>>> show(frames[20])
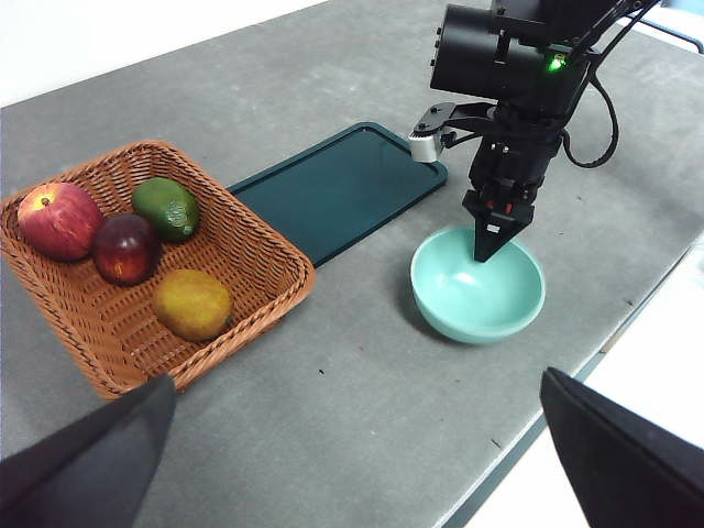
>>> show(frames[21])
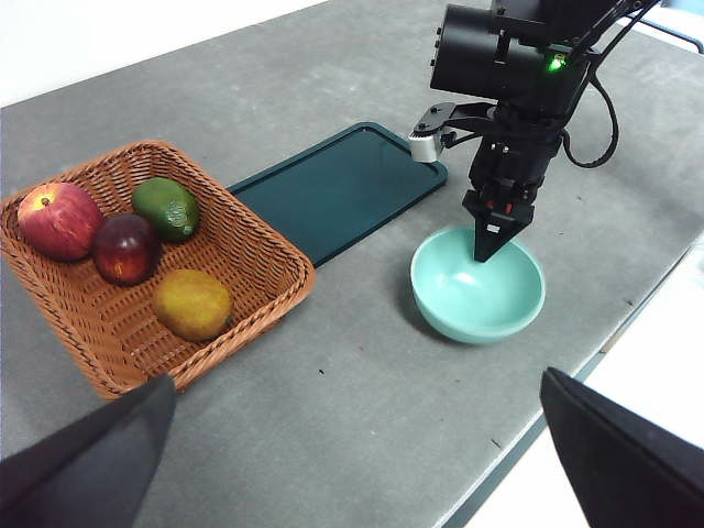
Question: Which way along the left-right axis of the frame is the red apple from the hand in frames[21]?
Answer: Left.

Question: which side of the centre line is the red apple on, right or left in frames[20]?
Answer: Left.

